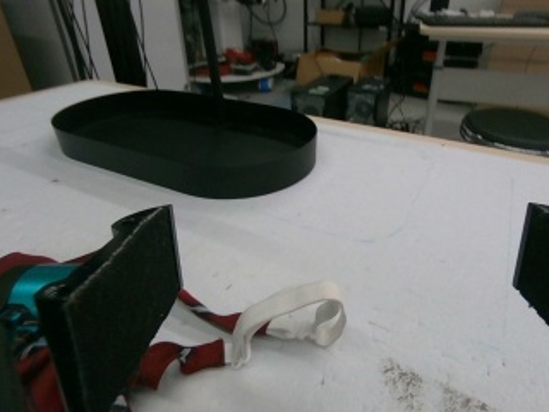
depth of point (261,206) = 30.2 cm.
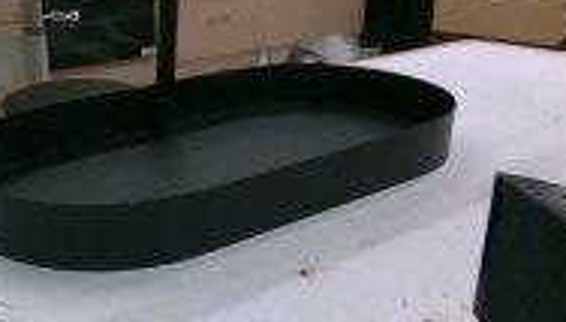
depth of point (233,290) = 25.5 cm.
